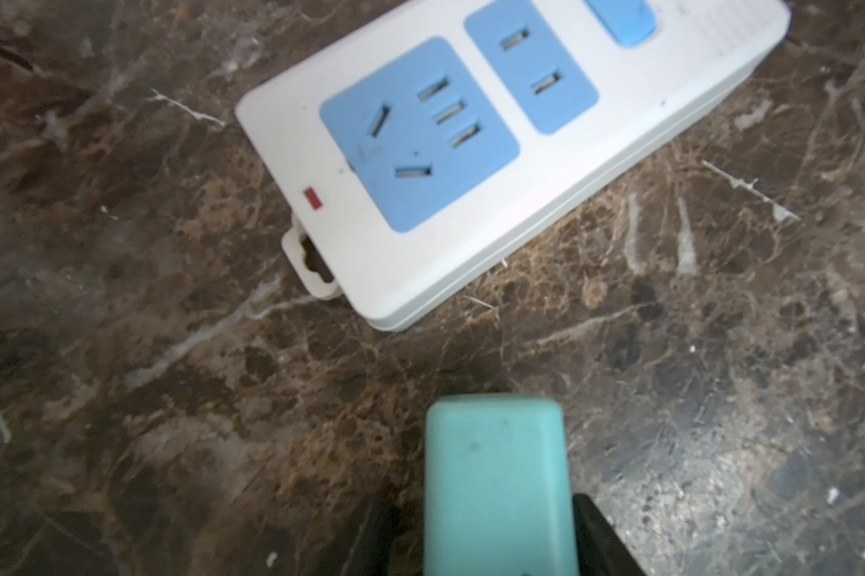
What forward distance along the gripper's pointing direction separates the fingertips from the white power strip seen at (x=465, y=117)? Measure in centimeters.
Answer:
3.2 cm
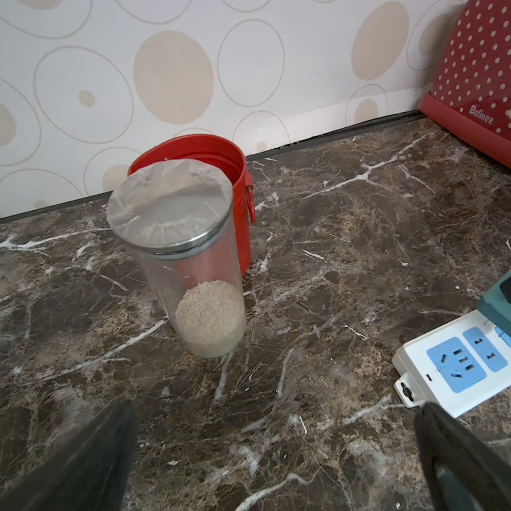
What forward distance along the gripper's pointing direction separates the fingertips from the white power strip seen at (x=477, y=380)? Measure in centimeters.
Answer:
9.6 cm
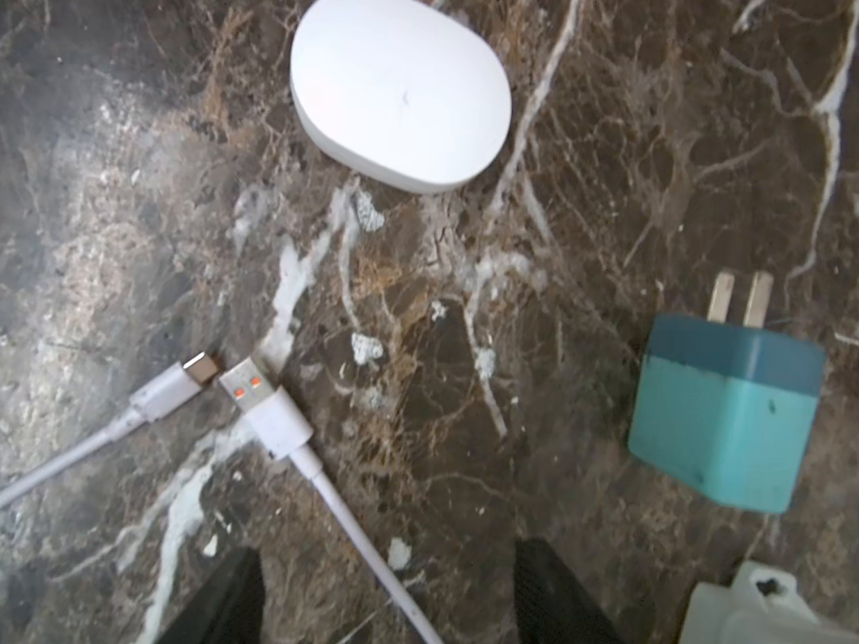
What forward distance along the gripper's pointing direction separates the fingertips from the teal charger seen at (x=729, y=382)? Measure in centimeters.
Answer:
4.3 cm
